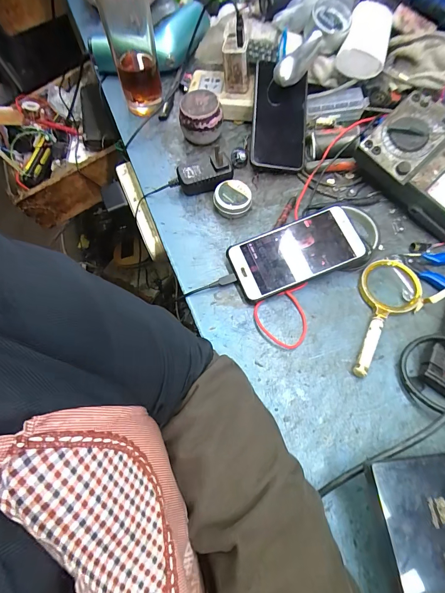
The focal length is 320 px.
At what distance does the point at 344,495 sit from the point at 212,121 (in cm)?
46.8

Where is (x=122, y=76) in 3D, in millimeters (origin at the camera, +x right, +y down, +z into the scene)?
(-143, -313, 453)

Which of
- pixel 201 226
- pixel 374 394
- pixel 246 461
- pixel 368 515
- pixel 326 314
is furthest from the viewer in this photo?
pixel 201 226

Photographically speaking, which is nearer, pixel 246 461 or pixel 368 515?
pixel 246 461

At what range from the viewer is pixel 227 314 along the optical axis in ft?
1.230

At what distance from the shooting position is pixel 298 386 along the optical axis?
340mm

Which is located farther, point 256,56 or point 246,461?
point 256,56

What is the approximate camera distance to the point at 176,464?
0.256m

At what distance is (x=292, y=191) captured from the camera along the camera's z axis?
448 mm

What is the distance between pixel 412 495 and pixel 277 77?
1.610 ft

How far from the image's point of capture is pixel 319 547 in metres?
0.239

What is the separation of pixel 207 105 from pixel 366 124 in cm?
21.9

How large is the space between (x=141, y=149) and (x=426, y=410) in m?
0.498

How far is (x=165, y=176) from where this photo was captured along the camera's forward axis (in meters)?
0.463

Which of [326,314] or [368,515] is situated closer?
[368,515]

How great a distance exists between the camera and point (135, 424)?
0.219 metres

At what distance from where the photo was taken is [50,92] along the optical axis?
0.663m

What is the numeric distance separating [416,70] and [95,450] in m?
0.676

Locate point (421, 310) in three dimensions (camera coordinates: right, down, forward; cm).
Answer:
(23.5, 1.7, 37.8)

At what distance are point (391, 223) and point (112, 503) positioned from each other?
43.7 cm

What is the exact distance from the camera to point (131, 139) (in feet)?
1.522

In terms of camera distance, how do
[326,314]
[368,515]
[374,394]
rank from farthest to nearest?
[326,314]
[374,394]
[368,515]

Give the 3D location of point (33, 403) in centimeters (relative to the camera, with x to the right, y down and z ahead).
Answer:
(-9.2, 5.2, 15.5)
